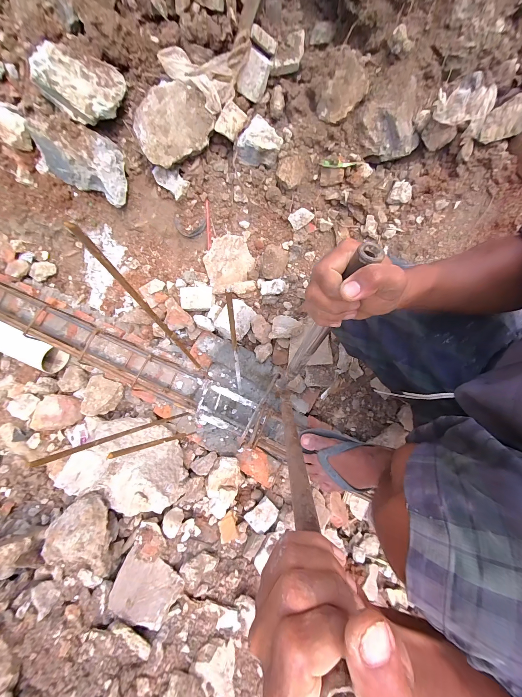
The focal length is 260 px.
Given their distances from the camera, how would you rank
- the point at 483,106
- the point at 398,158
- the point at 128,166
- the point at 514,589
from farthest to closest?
the point at 128,166
the point at 398,158
the point at 483,106
the point at 514,589

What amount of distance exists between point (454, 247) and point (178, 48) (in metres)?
0.815

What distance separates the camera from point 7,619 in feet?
1.547

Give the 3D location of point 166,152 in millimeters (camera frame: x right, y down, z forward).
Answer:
(-237, -493, 667)

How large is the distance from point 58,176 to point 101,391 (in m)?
0.618

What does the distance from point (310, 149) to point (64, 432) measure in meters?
0.986

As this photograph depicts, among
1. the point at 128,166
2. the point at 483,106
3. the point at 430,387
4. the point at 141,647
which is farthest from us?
the point at 128,166

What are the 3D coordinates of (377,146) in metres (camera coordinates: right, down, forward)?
(0.287, -0.498, 0.651)

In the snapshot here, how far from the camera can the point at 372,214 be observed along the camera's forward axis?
27.23 inches

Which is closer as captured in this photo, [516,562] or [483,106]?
[516,562]

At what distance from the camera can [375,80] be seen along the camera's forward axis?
592mm

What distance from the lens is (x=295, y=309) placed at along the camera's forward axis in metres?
0.784

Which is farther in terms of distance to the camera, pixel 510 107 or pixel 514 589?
pixel 510 107

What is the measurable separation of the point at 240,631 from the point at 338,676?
604 mm

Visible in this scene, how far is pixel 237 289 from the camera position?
0.788 meters

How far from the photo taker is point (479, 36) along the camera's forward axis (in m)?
0.528

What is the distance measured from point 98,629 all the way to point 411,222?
1.116 meters

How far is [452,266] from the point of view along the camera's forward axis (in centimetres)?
31.1

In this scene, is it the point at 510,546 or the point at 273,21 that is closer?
the point at 510,546

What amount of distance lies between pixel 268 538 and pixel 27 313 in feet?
3.155

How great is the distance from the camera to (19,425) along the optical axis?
2.351 feet

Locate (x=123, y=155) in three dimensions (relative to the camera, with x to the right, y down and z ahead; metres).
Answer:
(-0.380, -0.531, 0.730)

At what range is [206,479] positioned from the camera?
0.711 m
